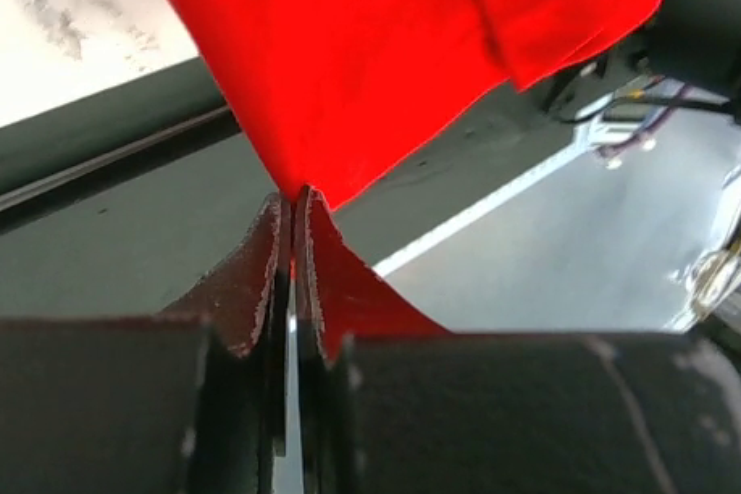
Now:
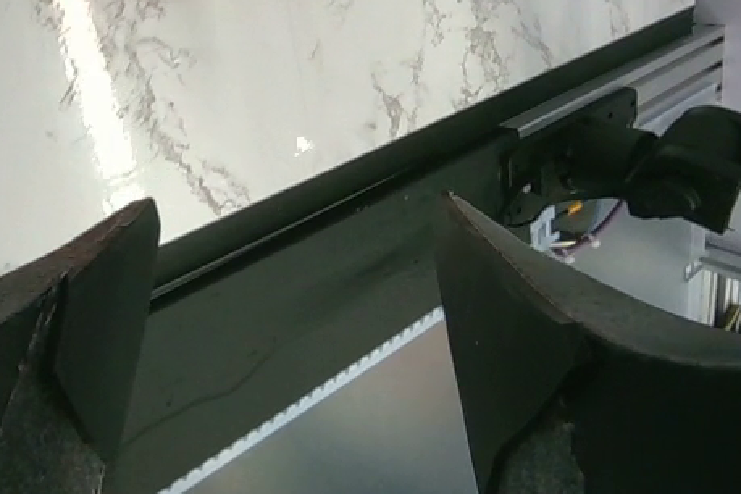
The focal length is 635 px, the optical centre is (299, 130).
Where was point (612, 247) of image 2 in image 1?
[663, 148]
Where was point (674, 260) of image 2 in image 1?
[719, 163]
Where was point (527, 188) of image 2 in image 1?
[588, 68]
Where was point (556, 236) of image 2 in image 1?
[605, 129]
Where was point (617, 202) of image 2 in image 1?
[682, 94]
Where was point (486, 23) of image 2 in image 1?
out of view
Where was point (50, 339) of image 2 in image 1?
on the gripper
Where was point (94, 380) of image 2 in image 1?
on the gripper
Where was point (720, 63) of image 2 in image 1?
out of view
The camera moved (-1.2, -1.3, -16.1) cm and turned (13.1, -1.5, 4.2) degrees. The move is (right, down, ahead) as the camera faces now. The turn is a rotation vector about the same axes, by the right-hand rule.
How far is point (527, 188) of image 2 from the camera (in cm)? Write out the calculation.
Same point in image 1: (588, 68)
Lens distortion: small
Corrected for the turn = (588, 68) rotated by (-13.1, 1.5, -4.2) degrees = (608, 192)
Disparity in x = 608 − 527 = 81 px
Pixels from centre = 608 − 299 = 309 px
Depth = (focal length × move right − pixels from centre × move ahead) ÷ disparity = (635 × (-1.2) − 309 × (-16.1)) ÷ 81 = (-762 − (-4974.9)) ÷ 81 = 4212.9 ÷ 81 = 52.0 cm
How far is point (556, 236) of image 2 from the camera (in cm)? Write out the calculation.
Same point in image 1: (605, 129)
Lens distortion: small
Corrected for the turn = (605, 129) rotated by (-13.1, 1.5, -4.2) degrees = (637, 253)
Disparity in x = 637 − 556 = 81 px
Pixels from centre = 637 − 299 = 338 px
Depth = (focal length × move right − pixels from centre × move ahead) ÷ disparity = (635 × (-1.2) − 338 × (-16.1)) ÷ 81 = (-762 − (-5441.8)) ÷ 81 = 4679.8 ÷ 81 = 57.8 cm
